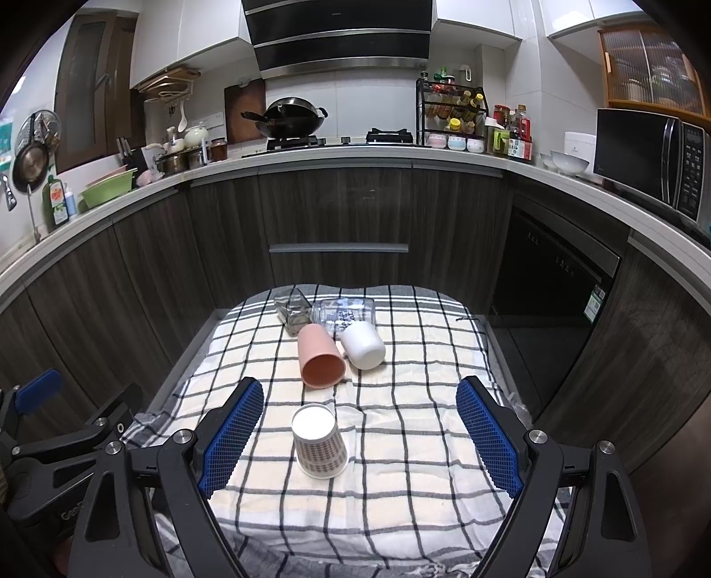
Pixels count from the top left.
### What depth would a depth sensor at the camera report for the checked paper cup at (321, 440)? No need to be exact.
0.27 meters

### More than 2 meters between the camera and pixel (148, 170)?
no

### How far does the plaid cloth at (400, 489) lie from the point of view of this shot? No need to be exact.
0.29 meters

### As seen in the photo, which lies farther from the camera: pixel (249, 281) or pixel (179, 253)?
pixel (249, 281)

